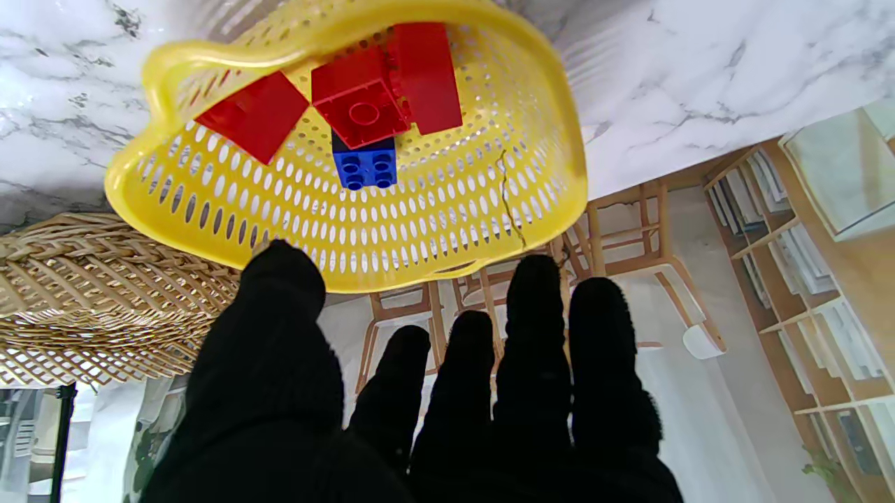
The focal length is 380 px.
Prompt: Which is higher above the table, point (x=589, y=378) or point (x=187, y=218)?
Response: point (x=589, y=378)

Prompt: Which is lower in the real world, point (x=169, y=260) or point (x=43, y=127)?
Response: point (x=43, y=127)

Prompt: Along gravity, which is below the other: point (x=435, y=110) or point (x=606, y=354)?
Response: point (x=435, y=110)

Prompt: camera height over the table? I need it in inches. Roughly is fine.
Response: 6 inches

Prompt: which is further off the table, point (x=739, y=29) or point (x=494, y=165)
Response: point (x=494, y=165)

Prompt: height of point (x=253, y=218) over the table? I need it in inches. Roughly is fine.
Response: 2 inches

